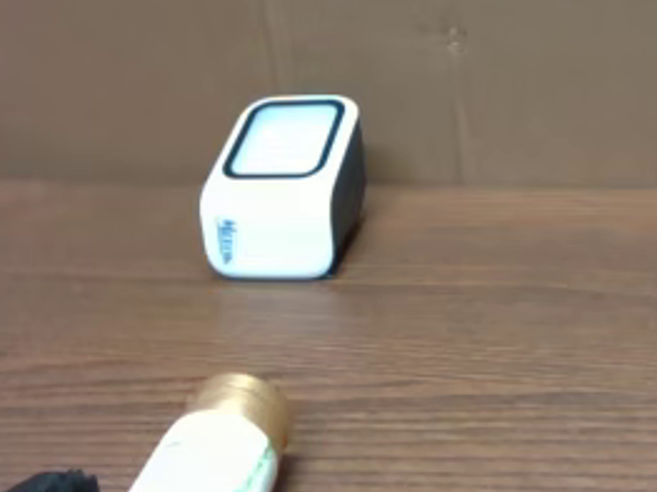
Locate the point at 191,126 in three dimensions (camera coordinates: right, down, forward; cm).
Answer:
(-11.6, -10.6, 74.0)

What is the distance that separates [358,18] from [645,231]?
274mm

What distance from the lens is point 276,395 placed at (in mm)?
382

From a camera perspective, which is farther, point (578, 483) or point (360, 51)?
point (360, 51)

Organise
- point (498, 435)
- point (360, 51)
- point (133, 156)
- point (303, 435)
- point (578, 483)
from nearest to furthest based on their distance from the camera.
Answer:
point (578, 483), point (498, 435), point (303, 435), point (360, 51), point (133, 156)

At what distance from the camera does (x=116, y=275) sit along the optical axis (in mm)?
600

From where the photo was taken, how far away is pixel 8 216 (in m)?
0.738

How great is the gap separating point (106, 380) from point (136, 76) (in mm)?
341

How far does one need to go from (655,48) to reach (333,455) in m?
0.373

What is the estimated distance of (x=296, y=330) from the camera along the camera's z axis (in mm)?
497

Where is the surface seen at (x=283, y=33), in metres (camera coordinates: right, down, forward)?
(-0.034, -0.171, 0.664)

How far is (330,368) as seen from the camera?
45.6 cm

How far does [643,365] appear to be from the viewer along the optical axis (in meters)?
0.407

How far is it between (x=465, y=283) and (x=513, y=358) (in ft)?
0.296

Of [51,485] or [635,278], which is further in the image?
[635,278]

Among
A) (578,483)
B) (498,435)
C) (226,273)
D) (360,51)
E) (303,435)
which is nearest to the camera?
(578,483)

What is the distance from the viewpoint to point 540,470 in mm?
354

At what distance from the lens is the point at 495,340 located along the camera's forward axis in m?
0.450

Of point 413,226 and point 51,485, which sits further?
point 413,226

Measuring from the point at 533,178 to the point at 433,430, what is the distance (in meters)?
0.305

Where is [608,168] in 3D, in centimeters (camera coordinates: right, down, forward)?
(21.9, -6.1, 60.7)

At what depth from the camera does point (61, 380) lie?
0.490 meters

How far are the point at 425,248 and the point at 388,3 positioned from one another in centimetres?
19.5
